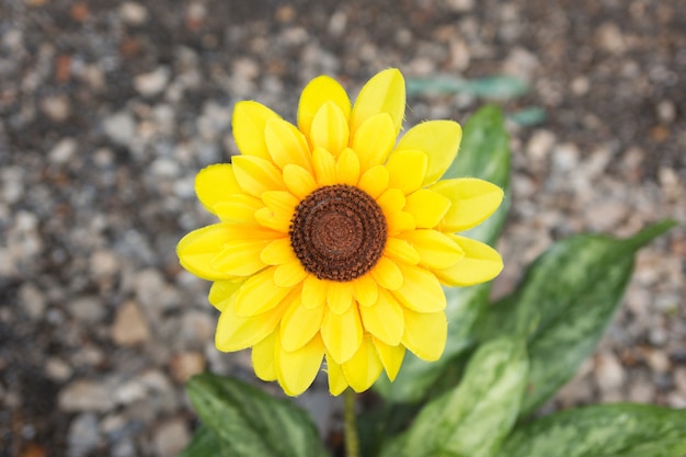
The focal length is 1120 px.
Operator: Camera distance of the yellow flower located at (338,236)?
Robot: 0.325 meters.
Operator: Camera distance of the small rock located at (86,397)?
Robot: 0.472 meters.
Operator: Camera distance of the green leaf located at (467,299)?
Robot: 0.400 meters.
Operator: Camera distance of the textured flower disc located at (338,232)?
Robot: 0.325 meters.
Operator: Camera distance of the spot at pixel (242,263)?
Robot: 0.319 meters.
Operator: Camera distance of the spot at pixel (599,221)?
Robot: 0.530 meters.
